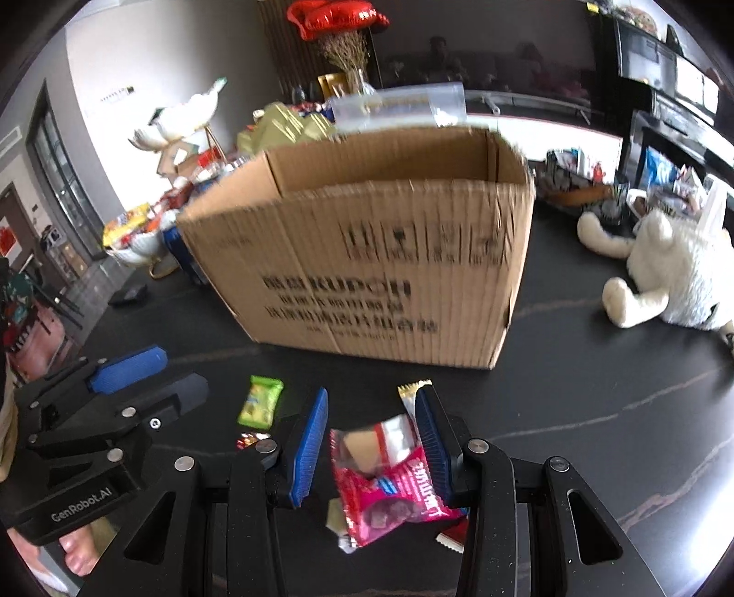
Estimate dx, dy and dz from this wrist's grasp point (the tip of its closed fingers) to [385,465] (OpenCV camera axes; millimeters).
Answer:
(9, 67, 47)

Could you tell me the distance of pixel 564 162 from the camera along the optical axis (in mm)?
306

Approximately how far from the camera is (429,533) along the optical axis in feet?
0.475

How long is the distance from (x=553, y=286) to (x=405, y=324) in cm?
18.6

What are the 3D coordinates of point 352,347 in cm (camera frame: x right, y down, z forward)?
(-1.6, 2.5, 22.9)

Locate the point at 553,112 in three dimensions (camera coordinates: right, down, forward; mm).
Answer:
(938, -1049, 942)

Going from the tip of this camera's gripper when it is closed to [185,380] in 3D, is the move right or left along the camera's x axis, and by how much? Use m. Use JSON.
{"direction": "left", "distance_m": 0.094}

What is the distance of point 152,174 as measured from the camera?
1.525 meters

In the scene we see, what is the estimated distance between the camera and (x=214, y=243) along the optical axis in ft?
0.553

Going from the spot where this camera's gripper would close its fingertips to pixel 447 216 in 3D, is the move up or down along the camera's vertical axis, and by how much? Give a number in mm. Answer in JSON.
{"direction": "up", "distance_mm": 81}

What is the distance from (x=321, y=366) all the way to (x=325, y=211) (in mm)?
152

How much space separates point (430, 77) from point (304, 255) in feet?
5.005

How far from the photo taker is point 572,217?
325mm

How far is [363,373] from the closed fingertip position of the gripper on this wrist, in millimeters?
108

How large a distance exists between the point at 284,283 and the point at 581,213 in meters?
0.392

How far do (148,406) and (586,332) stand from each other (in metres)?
0.330

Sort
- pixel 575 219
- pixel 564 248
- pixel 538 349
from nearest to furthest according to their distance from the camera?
pixel 538 349
pixel 564 248
pixel 575 219

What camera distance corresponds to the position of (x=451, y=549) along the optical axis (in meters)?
0.134

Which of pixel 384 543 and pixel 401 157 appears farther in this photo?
pixel 401 157

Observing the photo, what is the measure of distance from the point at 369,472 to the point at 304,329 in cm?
12.2

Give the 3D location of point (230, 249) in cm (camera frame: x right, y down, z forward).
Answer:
(-9.4, -4.5, 17.0)

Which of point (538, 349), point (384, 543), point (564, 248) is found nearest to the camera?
point (384, 543)

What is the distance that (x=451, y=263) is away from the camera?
0.139 m

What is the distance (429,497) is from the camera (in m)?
0.146

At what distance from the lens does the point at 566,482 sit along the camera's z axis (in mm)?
54

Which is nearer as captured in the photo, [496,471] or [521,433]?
[496,471]
